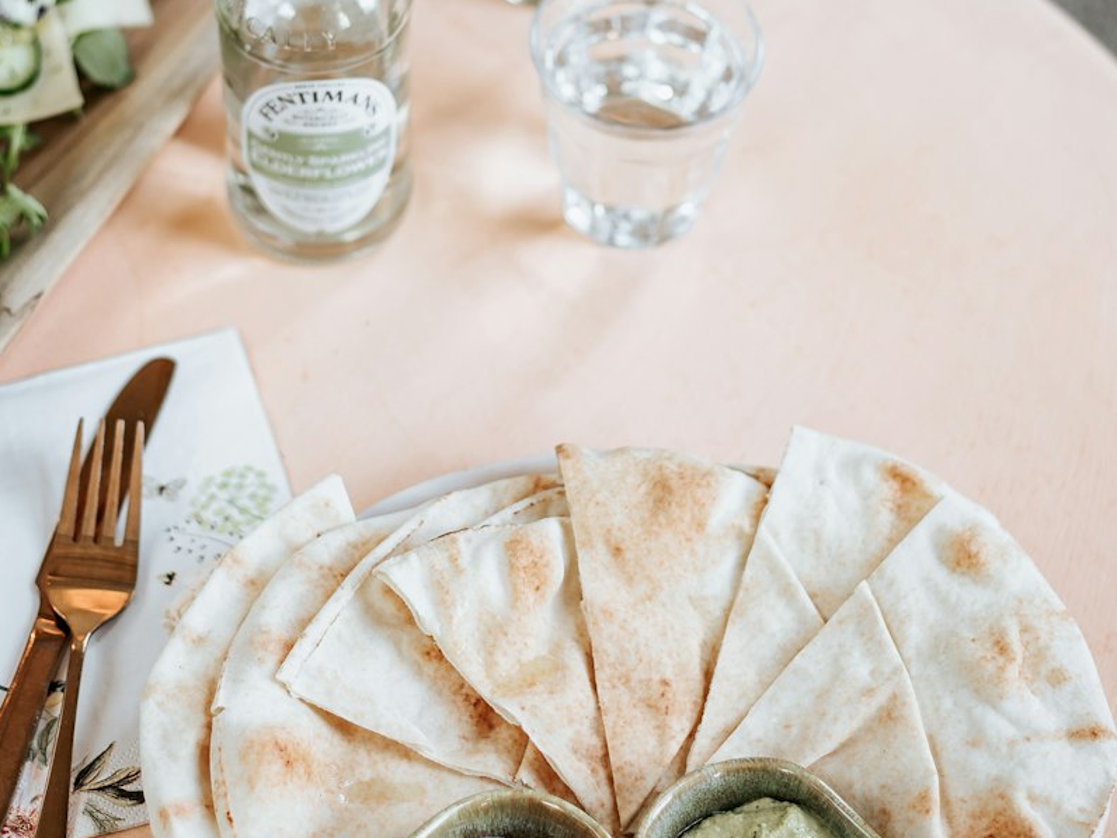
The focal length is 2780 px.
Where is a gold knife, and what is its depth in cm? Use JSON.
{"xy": [14, 723], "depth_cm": 72.6}
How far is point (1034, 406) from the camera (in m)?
0.82
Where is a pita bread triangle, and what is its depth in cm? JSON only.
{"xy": [656, 597], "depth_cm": 71.7}
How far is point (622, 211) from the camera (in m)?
0.86
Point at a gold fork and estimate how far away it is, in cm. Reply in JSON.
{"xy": [82, 611], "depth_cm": 75.2}
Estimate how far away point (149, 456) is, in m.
0.80
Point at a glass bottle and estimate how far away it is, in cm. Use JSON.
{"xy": [316, 25], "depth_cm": 81.2}
